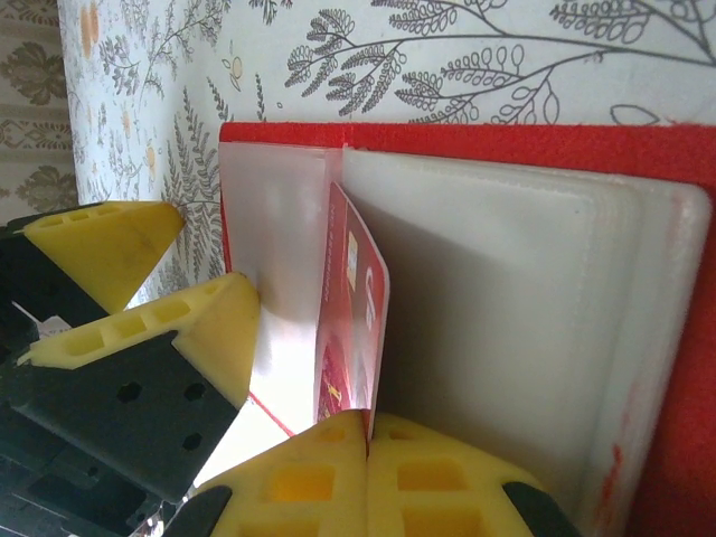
Say how far the red credit card @ <352, 324> is from the point at <649, 176>. (Unit: inches) Answer: 2.6in.
From the camera's point of view, which is nearer: the point at <649, 176> or the point at <310, 411>? Answer: The point at <649, 176>.
Which of the two, the point at <171, 497> or the point at <401, 154>, is further from the camera? Answer: The point at <171, 497>.
Compare the depth of the red credit card @ <352, 324> and the point at <52, 54>. Which is farther? Answer: The point at <52, 54>.
Compute the norm of the vector from the point at <382, 321> to the point at <401, 154>. (Unit: inches) Answer: 1.4in.
